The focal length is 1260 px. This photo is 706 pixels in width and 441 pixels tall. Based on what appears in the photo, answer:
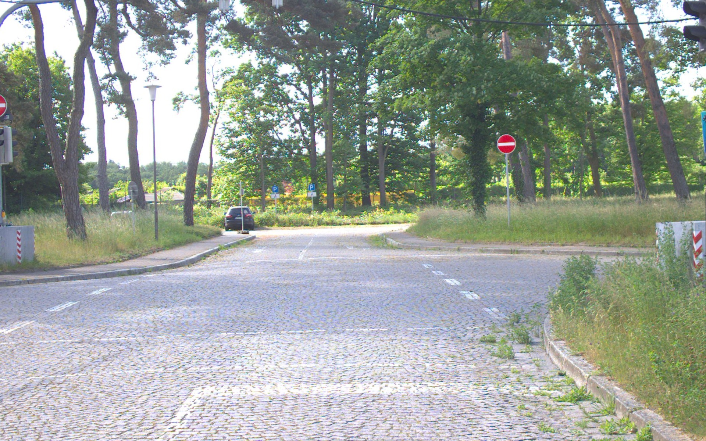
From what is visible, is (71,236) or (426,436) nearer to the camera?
(426,436)

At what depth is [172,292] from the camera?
21.1 meters

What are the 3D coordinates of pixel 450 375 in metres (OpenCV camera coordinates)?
(0.86, 1.36, 10.83)

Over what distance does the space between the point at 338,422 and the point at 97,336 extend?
6.72m

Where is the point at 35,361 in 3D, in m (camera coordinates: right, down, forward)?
(-3.18, 1.46, 12.68)

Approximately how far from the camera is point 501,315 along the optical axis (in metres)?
16.0

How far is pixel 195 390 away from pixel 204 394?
10.8 inches

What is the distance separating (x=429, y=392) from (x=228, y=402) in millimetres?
1623

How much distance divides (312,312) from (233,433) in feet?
28.2

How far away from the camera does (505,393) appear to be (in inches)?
391

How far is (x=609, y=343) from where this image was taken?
10061 mm

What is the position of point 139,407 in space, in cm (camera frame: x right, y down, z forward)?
(-157, 142, 941)

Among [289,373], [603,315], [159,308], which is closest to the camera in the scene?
[289,373]

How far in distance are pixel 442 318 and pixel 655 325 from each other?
17.9ft

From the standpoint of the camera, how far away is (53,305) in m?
19.4

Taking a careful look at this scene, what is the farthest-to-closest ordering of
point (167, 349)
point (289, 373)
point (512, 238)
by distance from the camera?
point (512, 238) > point (167, 349) > point (289, 373)

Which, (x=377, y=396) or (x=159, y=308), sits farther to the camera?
(x=159, y=308)

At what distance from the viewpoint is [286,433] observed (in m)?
8.17

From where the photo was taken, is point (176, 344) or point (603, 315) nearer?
point (603, 315)

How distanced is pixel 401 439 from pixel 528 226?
31.1 meters

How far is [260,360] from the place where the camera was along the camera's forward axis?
466 inches

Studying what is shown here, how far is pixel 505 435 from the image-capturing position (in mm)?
8122

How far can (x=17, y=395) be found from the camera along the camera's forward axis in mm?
10350
